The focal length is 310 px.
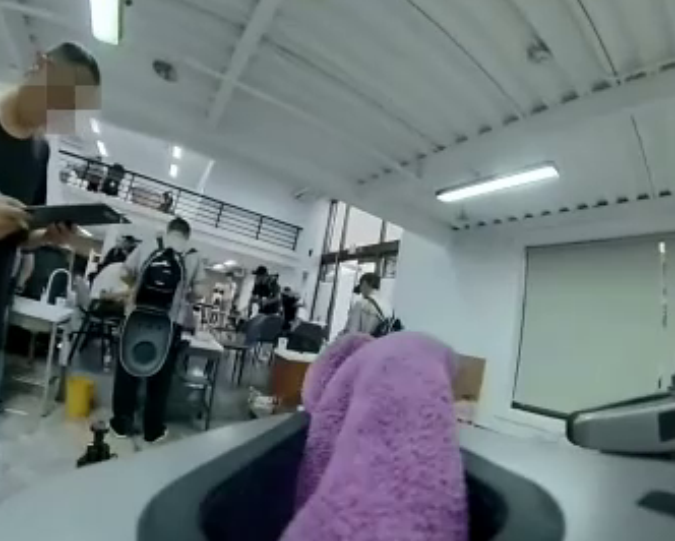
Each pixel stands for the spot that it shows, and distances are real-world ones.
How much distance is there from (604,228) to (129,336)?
4.680 m

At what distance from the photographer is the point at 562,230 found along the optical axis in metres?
3.343

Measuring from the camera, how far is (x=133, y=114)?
2.377 m

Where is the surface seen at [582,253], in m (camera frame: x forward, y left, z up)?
(3.167, -2.984, 0.196)

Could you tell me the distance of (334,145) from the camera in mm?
2968

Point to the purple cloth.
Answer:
(389,489)

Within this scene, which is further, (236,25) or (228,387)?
(228,387)

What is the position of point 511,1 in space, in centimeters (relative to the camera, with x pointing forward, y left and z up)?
(114.5, -90.7, 139.2)

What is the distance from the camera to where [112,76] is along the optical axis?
211.6 cm

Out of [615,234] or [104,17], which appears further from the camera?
[615,234]

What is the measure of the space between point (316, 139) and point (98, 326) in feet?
9.319

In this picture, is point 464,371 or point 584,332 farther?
point 464,371

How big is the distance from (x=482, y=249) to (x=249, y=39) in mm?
3911

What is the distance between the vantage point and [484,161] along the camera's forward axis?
2.673 m

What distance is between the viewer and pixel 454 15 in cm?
133.8

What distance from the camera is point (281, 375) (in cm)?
287.1

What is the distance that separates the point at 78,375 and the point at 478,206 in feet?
15.212

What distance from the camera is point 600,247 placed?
299.3 cm
